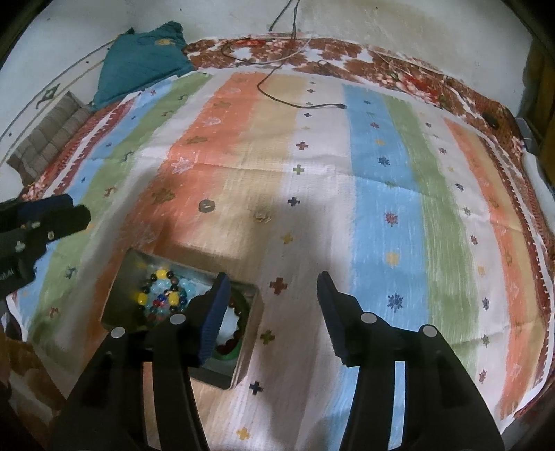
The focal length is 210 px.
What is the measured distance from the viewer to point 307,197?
28.2 centimetres

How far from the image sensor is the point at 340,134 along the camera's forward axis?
353mm

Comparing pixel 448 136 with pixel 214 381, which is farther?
pixel 448 136

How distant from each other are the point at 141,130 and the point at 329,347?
0.537 m

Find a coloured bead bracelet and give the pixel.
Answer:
(163,296)

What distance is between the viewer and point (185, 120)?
1.258ft

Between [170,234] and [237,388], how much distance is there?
201mm

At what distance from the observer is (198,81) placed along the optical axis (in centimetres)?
49.2

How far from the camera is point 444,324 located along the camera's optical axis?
0.617ft

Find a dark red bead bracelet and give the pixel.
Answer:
(239, 333)

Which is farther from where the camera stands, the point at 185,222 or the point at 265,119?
the point at 265,119

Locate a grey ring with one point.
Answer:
(207, 206)

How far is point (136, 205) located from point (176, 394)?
1.006 feet

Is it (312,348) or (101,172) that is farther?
(101,172)

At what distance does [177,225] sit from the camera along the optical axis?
0.261 metres

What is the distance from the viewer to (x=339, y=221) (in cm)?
26.3

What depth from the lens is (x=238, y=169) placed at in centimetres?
31.1

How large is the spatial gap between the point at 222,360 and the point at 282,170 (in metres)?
0.261

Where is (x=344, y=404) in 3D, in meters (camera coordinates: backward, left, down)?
(-0.152, -0.068, 0.179)

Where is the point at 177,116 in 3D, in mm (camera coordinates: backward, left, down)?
(-394, 222, -247)
